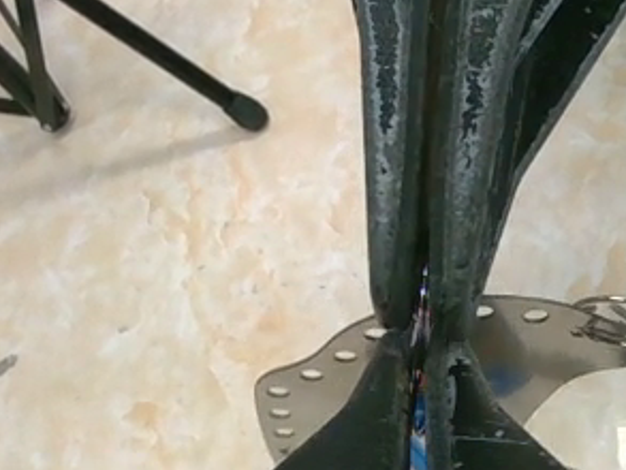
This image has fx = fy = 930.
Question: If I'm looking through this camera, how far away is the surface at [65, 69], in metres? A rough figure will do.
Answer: 0.69

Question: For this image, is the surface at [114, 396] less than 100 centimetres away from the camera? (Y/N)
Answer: Y.

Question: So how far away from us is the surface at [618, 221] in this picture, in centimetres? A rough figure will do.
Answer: 45

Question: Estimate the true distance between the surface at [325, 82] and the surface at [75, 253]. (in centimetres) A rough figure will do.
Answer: 19

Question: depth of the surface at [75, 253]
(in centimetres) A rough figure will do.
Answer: 59

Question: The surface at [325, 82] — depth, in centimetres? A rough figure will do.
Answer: 58

